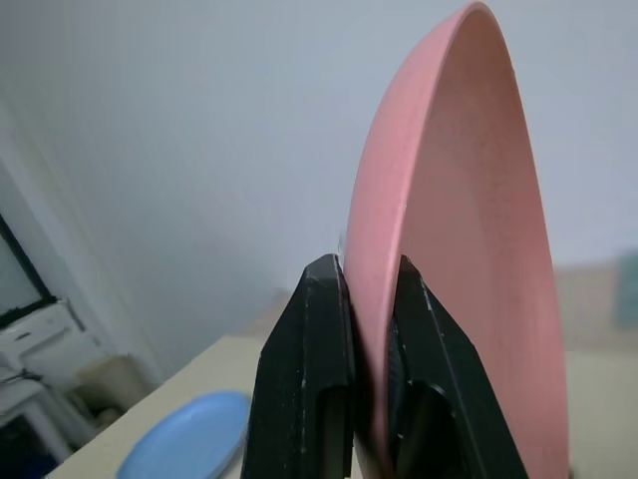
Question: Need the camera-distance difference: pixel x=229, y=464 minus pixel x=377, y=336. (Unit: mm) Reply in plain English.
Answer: Pixel x=229, y=464 is farther by 399 mm.

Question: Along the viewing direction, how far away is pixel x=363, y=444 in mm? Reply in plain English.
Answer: Pixel x=363, y=444 sits about 66 mm away.

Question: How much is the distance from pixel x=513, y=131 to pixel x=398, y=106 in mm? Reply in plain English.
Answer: It comes to 125 mm.

